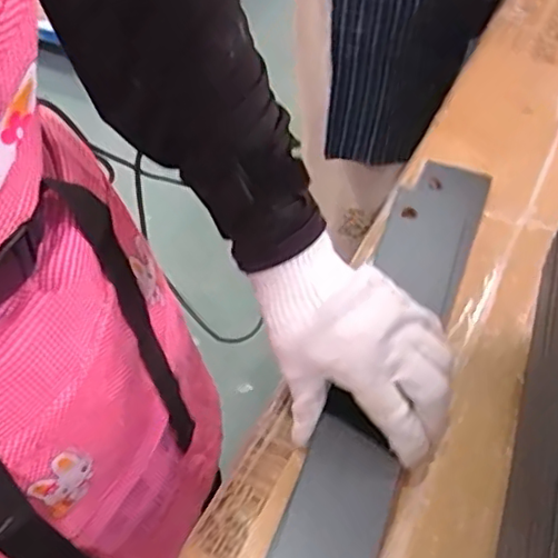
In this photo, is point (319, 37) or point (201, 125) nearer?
point (201, 125)

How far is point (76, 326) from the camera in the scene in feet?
1.201

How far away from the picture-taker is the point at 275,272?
0.402m

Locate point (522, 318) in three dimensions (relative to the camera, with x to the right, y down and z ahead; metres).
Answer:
(0.190, 0.032, 0.497)

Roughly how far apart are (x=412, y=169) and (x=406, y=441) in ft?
1.054

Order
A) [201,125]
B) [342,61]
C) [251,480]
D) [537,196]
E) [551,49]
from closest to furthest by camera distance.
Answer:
[201,125], [251,480], [537,196], [551,49], [342,61]

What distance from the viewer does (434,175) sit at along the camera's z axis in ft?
1.940

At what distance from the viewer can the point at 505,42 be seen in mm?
741

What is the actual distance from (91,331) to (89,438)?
0.074 meters

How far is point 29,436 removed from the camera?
1.174 ft

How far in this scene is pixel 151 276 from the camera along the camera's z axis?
504mm

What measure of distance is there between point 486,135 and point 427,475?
1.175 feet

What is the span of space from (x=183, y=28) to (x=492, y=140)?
37.2 centimetres

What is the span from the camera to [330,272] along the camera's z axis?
0.412 m

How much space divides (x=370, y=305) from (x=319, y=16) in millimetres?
698

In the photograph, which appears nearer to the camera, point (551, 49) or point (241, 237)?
point (241, 237)

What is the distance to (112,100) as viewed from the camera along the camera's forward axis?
374 mm

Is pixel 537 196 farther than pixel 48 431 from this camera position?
Yes

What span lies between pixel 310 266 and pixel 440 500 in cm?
17.8

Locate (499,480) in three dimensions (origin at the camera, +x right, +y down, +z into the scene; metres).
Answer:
(0.151, 0.138, 0.422)

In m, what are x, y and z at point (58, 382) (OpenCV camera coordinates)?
(-0.123, 0.060, 0.363)

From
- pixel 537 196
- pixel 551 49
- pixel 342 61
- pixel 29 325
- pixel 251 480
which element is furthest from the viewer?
pixel 342 61

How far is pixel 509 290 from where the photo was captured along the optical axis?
0.528 metres
